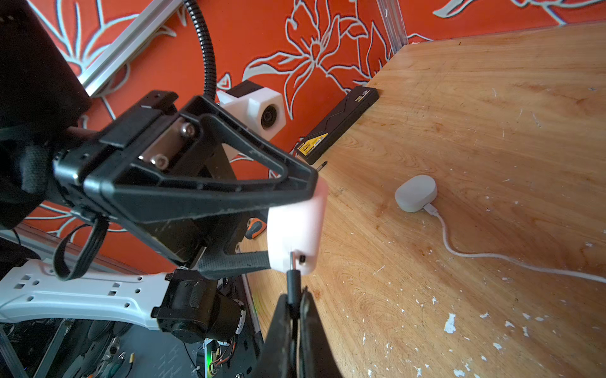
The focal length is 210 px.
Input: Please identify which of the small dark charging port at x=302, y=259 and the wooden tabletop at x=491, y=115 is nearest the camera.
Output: The small dark charging port
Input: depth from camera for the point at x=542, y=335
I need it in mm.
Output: 194 mm
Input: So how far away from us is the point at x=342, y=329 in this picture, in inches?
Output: 11.5 in
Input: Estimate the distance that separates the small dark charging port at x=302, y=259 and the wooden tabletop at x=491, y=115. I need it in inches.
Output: 16.8 in
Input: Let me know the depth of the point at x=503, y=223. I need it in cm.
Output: 25.7 cm
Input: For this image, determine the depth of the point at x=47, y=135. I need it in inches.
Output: 4.8 in
